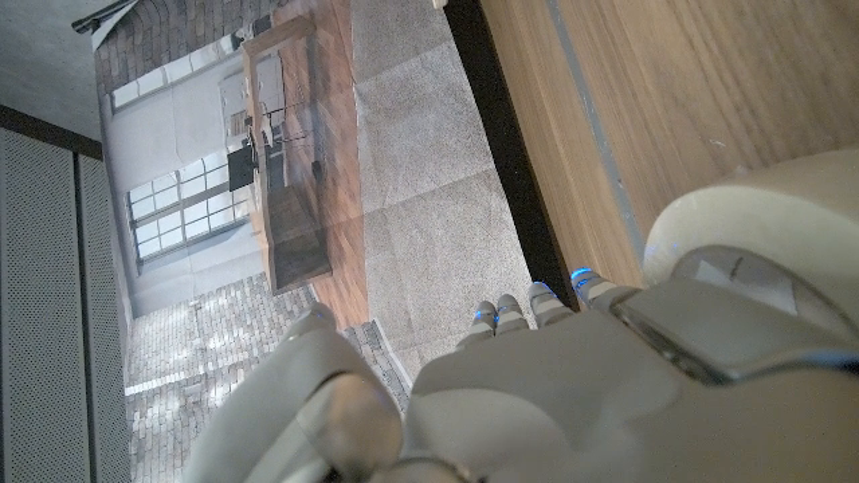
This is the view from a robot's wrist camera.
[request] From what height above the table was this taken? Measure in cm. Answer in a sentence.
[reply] It's 12.6 cm up.
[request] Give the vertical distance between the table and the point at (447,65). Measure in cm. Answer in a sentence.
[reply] Its height is 9.0 cm.
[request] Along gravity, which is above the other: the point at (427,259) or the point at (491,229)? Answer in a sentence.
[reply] It's the point at (427,259).
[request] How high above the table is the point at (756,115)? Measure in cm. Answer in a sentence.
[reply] Its height is 0.0 cm.
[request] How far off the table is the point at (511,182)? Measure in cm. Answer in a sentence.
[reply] Its height is 3.9 cm.
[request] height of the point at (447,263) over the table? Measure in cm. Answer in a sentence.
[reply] Its height is 17.2 cm.
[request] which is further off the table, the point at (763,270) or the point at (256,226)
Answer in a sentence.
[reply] It's the point at (256,226).
